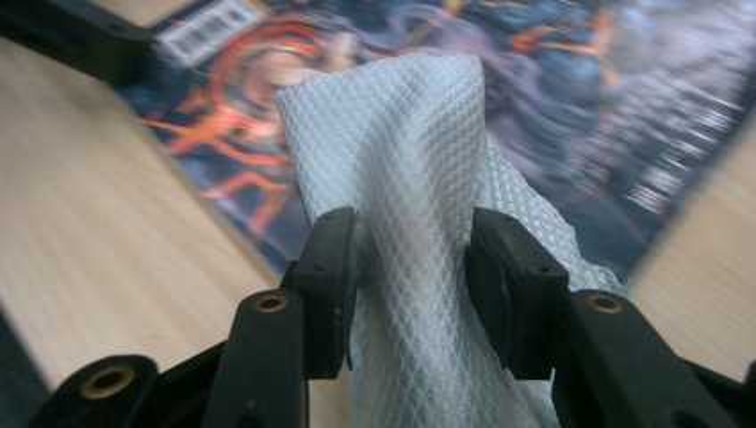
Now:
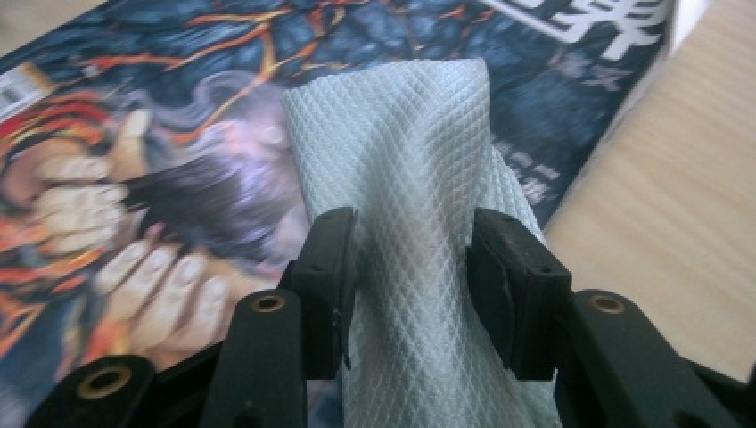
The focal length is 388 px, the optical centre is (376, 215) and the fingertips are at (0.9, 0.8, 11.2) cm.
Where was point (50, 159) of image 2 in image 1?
[278, 69]
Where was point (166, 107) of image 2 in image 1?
[365, 32]
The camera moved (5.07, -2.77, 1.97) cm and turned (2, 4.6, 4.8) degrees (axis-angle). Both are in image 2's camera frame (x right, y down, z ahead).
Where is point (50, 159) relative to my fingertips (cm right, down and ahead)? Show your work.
In image 1: (278, 69)
Lens distortion: small
Without the rotation = (278, 69) rotated by (-2, -4.6, -4.8) degrees = (234, 91)
Shift in x = 234 - 50 = 184 px
Pixels from centre = 234 - 376 = -142 px
Depth = (focal length * move right - pixels from centre * move ahead) / shift = (388 * 5.07 - (-142) * 1.97) / 184 = (1967.16 - (-279.74)) / 184 = 2246.9 / 184 = 12.2 cm
Right of the camera ≈ -10.4 cm
Down from the camera ≈ -1.8 cm
Offset = (right, down, depth) - fingertips = (-10.4, -1.8, 12.2) - (0.9, 0.8, 11.2) = (-11.3, -2.6, 1.0) cm
Would closing now pinch that exact spot? no
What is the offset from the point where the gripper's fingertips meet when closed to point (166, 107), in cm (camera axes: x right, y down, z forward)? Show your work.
In image 1: (365, 32)
Lens distortion: small
Without the rotation = (365, 32) rotated by (-2, -4.6, -4.8) degrees = (320, 50)
Shift in x = 320 - 166 = 154 px
Pixels from centre = 320 - 376 = -56 px
Depth = (focal length * move right - pixels from centre * move ahead) / shift = (388 * 5.07 - (-56) * 1.97) / 154 = (1967.16 - (-110.32)) / 154 = 2077.48 / 154 = 13.5 cm
Right of the camera = (x - centre x) * depth / focal length = (166 - 376) * 13.5 / 388 = -7.3 cm
Down from the camera = (y - centre y) * depth / focal length = (107 - 215) * 13.5 / 388 = -3.8 cm
Offset = (right, down, depth) - fingertips = (-7.3, -3.8, 13.5) - (0.9, 0.8, 11.2) = (-8.2, -4.6, 2.3) cm
Would closing now pinch that exact spot? no
